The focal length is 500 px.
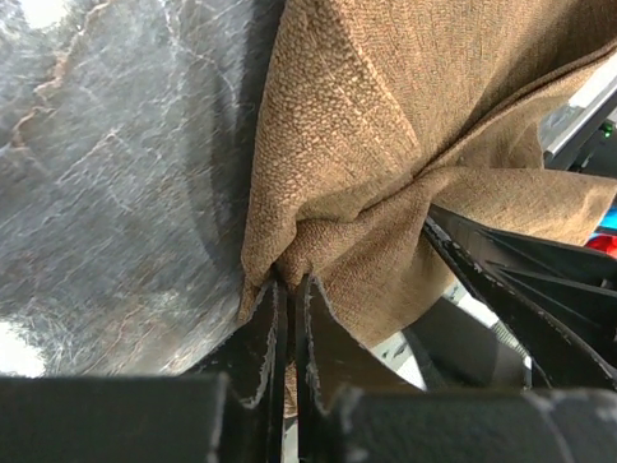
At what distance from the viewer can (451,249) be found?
18.6 cm

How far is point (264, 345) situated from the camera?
3.59 inches

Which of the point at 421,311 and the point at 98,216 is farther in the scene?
the point at 421,311

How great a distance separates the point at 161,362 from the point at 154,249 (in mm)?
45

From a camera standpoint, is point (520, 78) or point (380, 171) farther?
point (520, 78)

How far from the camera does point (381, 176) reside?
149mm

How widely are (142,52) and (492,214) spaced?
6.80 inches

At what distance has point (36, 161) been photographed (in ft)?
0.252

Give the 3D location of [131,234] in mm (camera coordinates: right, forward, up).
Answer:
(-36, 102, 0)

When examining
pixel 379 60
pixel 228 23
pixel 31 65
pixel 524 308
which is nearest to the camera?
pixel 31 65

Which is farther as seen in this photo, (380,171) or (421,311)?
(421,311)

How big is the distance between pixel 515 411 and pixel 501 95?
0.677ft

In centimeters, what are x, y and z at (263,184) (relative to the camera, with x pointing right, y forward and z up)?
(-1.1, 11.7, 1.1)

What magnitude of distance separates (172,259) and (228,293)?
0.032 meters

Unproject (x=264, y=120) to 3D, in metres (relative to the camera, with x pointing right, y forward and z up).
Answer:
(-0.010, 0.108, 0.024)

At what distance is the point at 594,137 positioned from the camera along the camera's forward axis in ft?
1.454

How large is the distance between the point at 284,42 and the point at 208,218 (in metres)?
0.044

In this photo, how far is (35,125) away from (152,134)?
0.021m

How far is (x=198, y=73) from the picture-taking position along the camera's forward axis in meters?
0.091

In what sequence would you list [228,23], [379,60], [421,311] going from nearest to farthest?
1. [228,23]
2. [379,60]
3. [421,311]

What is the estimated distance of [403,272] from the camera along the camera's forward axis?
0.183m

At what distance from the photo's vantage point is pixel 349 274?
0.538 feet

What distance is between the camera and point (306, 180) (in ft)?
0.398
